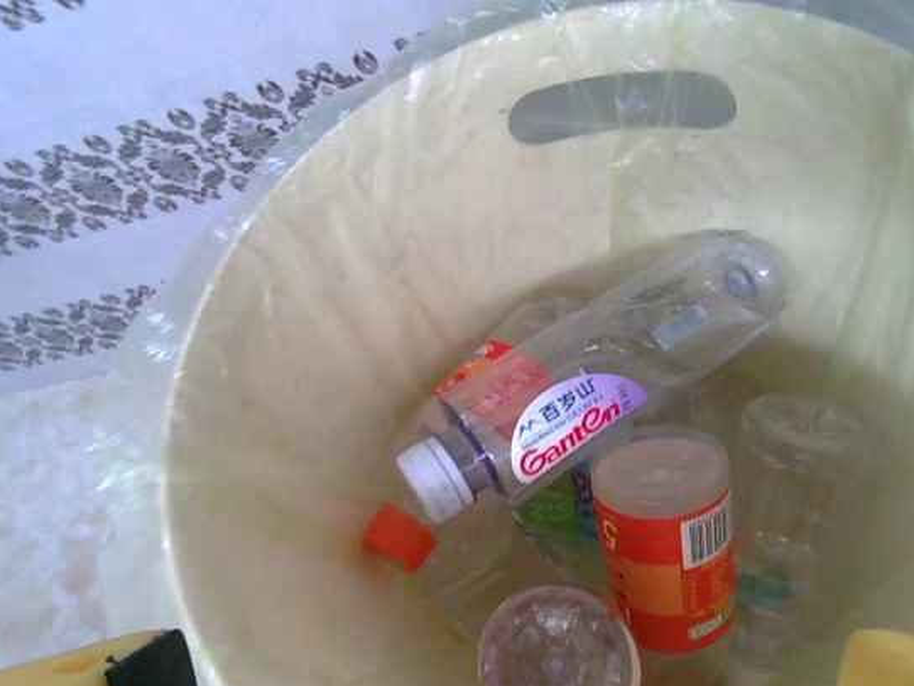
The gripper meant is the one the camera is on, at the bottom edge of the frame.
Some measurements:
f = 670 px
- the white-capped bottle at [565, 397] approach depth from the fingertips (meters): 0.166
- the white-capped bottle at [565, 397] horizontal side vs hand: right
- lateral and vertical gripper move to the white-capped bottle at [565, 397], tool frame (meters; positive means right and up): [0.020, -0.034]
